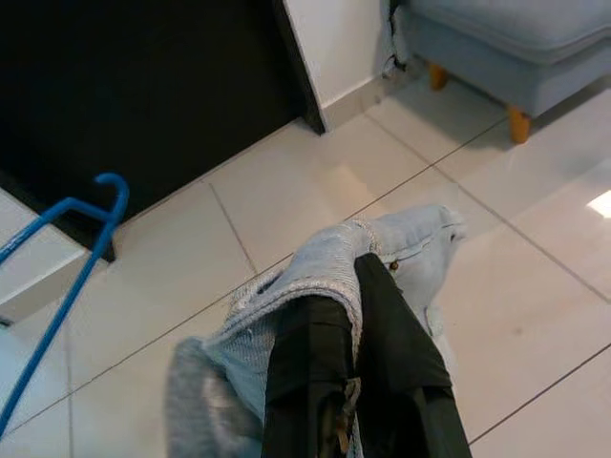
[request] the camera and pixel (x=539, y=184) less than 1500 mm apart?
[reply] yes
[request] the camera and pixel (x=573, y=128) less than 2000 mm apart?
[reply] yes
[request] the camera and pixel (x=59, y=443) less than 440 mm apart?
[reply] no
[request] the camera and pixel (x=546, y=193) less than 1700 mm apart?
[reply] yes
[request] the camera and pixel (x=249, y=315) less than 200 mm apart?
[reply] yes
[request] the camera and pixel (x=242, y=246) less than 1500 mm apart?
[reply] yes
